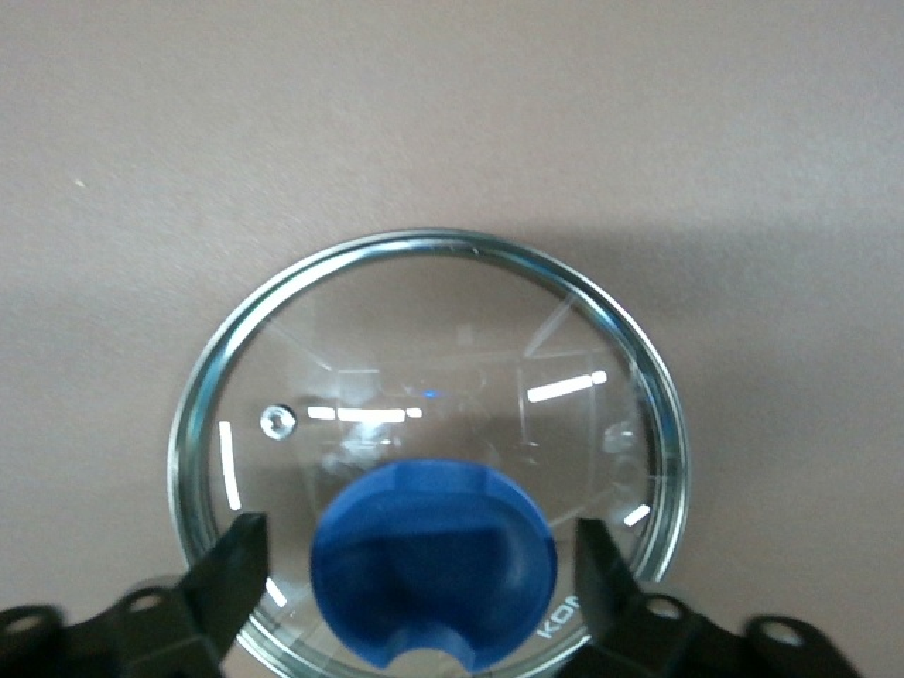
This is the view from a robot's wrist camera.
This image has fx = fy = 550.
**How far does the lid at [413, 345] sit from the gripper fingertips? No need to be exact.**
65 millimeters from the fingertips.

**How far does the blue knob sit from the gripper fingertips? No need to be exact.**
35 millimeters from the fingertips.

